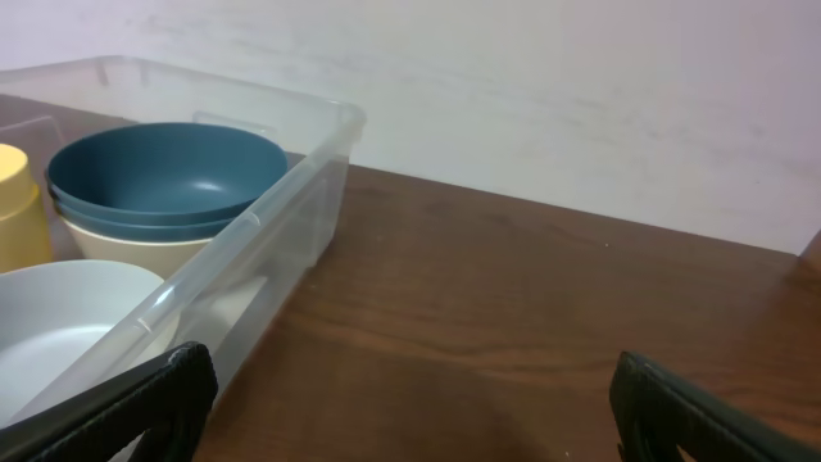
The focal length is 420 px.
Question: You're trying to reach the beige bowl at (160,257). Move left or right?
(A) left (B) right
Answer: A

Question: Tell me the along-axis distance from the gripper's tips to the beige bowl at (160,257).
(A) 11.5 centimetres (B) 36.0 centimetres (C) 16.8 centimetres (D) 24.6 centimetres
Answer: C

